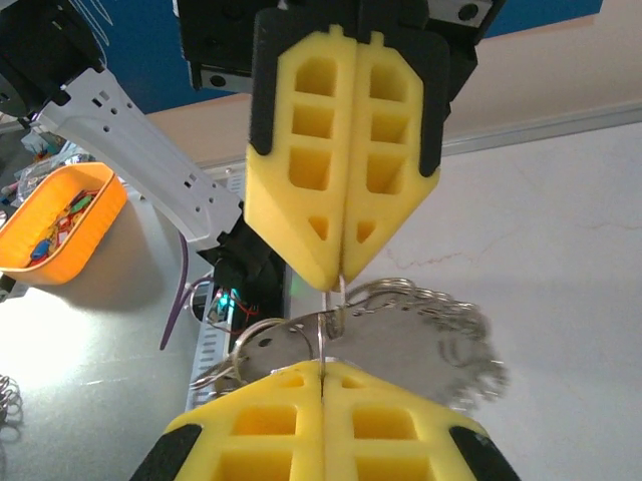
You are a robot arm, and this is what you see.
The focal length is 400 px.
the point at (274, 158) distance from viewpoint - 0.096 metres
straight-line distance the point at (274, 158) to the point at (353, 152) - 0.020 metres
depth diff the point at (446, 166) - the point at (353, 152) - 0.528 metres
